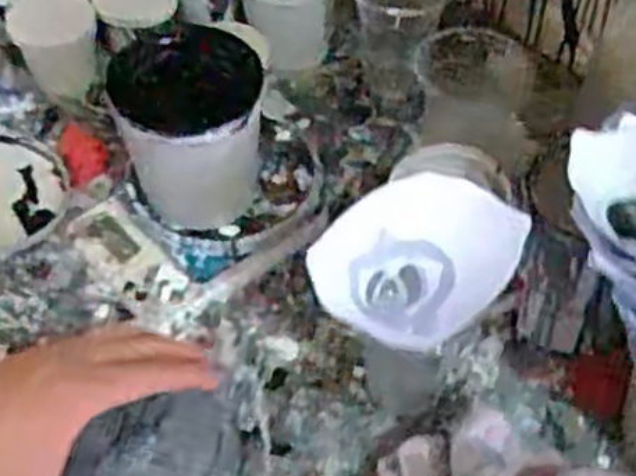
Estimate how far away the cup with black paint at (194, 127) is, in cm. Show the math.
Edges: (189, 23), (189, 231)
Actual size ≈ 16.2 cm
Size in the image = 231 - 23 = 208 px
Focal length ≈ 1000 px
Distance = focal length × actual size / size in the image = 1000 × 16.2 / 208 = 77.9 cm
